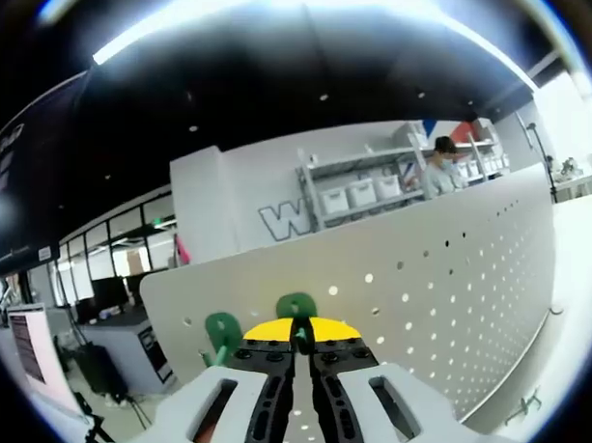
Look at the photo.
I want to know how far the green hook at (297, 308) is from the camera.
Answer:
The camera sees the green hook at (297, 308) at a depth of 0.12 m.
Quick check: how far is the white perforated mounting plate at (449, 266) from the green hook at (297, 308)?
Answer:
distance from the white perforated mounting plate at (449, 266) to the green hook at (297, 308) is roughly 0.13 m
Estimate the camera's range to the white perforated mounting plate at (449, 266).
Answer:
Relative to the camera, the white perforated mounting plate at (449, 266) sits at a depth of 0.13 m.
